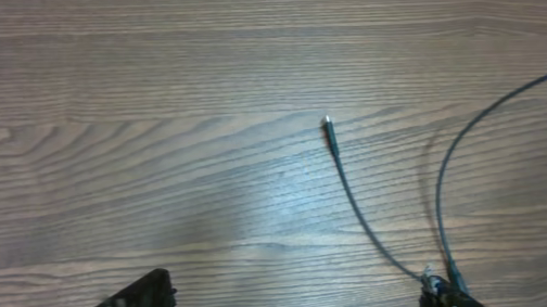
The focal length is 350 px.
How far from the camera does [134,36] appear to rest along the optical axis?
0.363 m

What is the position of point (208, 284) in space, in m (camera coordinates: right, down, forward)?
(-0.058, 0.119, 0.320)

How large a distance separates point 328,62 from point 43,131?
0.917 ft

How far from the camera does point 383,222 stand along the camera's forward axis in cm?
34.2

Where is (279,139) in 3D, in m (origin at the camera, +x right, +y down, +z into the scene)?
(0.007, -0.014, 0.352)

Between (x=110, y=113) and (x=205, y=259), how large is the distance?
164mm

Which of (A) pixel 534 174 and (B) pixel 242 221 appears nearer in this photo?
(B) pixel 242 221

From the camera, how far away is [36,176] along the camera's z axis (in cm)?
32.9

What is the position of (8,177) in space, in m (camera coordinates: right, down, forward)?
(-0.233, 0.022, 0.328)

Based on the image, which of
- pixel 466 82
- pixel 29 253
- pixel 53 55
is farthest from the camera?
pixel 466 82

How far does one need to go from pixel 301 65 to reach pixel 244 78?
60 mm

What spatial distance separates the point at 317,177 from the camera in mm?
346

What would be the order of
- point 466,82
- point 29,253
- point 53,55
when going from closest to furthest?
point 29,253
point 53,55
point 466,82

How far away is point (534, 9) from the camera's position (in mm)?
405

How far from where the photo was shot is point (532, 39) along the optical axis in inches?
15.61

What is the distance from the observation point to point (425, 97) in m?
0.372

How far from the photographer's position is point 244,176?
34.2 centimetres

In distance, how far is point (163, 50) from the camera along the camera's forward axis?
0.362 meters

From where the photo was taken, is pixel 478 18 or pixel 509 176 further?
pixel 478 18

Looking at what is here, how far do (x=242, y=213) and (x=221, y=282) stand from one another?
0.065 m

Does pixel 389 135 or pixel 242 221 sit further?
pixel 389 135

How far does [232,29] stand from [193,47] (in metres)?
0.044

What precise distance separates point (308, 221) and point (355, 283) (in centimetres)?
7.4
